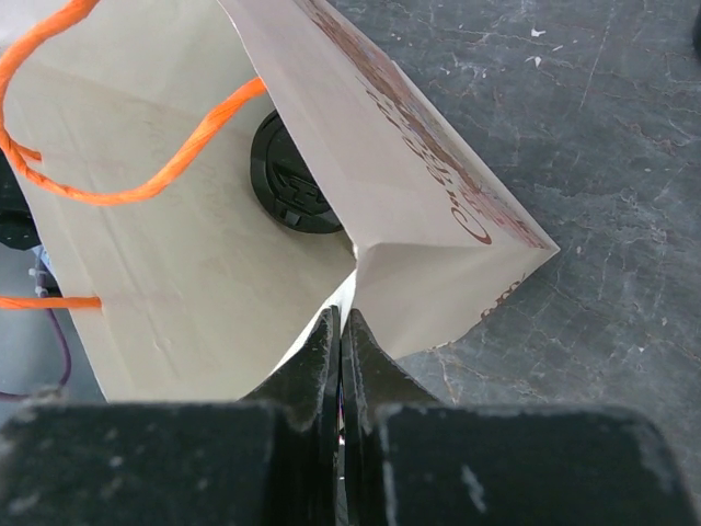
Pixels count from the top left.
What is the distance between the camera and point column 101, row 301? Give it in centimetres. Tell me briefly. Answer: Point column 101, row 301 is at a depth of 18 centimetres.
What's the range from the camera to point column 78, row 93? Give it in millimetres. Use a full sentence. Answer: From where the picture was taken, point column 78, row 93 is about 244 millimetres away.
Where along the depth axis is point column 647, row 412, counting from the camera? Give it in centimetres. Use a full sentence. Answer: The range from the camera to point column 647, row 412 is 32 centimetres.
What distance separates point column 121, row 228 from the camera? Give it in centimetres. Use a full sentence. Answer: From the viewpoint of this photo, point column 121, row 228 is 22 centimetres away.
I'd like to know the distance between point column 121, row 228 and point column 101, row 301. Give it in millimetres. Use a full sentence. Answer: A straight line from point column 121, row 228 to point column 101, row 301 would be 44 millimetres long.
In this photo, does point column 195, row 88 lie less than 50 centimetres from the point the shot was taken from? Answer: Yes.
